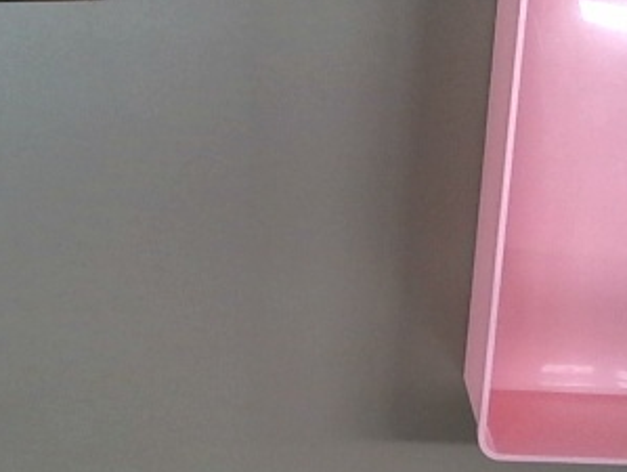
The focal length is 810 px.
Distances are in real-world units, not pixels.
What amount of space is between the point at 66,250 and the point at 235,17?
0.20m

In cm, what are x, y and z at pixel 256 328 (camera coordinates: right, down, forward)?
(-4.1, 6.8, 59.0)

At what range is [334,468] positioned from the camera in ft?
2.00

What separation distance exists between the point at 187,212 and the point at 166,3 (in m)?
0.14

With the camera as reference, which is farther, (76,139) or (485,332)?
(76,139)

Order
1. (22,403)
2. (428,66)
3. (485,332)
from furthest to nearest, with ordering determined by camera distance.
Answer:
(22,403) > (428,66) > (485,332)

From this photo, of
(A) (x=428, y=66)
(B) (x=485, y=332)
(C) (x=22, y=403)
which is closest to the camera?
(B) (x=485, y=332)

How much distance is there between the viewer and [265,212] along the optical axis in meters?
0.58

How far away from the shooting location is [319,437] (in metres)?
0.60

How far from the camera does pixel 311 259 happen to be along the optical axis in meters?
0.58

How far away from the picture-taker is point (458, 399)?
60.0cm

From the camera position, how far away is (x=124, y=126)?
56.5 centimetres

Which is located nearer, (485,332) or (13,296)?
(485,332)

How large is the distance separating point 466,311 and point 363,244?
0.09 meters

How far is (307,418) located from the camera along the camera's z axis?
602 mm

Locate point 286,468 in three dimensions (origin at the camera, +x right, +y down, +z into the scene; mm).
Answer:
(-20, 176, 608)

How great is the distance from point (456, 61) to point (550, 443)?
0.863 feet

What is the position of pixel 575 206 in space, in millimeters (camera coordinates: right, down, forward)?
(185, -20, 573)

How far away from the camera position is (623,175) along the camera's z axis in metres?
0.57

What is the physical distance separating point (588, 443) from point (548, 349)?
0.289 feet

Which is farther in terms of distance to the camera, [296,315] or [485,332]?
[296,315]

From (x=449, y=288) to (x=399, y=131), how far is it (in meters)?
0.12

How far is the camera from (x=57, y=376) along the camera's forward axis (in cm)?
59.5
